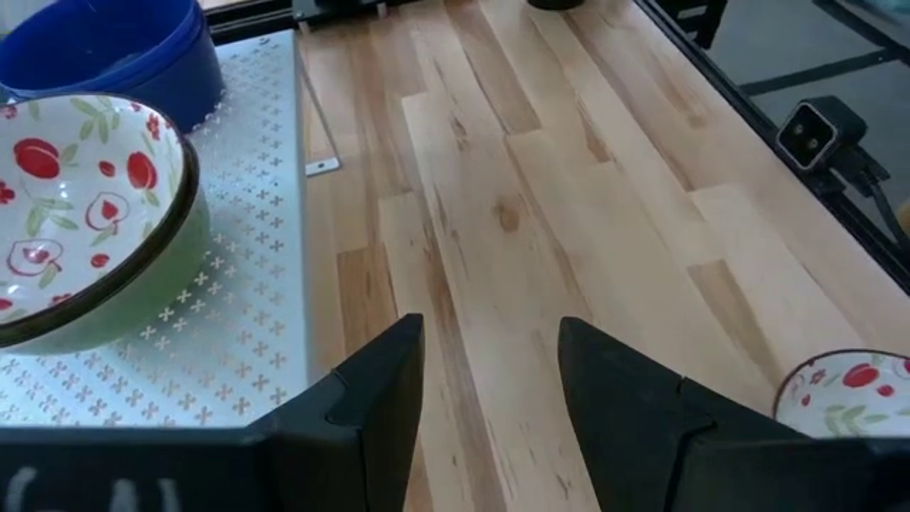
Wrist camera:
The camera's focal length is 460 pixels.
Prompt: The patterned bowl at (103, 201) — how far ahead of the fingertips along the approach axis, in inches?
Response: 5.0 inches.

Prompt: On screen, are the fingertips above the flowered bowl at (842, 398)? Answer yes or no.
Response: Yes.

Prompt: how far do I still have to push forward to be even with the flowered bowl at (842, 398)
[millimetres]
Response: 119 millimetres.

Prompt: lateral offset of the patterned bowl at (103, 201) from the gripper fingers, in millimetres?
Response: 188 millimetres to the left.

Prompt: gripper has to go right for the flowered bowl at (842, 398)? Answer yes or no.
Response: Yes.

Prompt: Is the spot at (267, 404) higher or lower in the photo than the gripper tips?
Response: Lower.

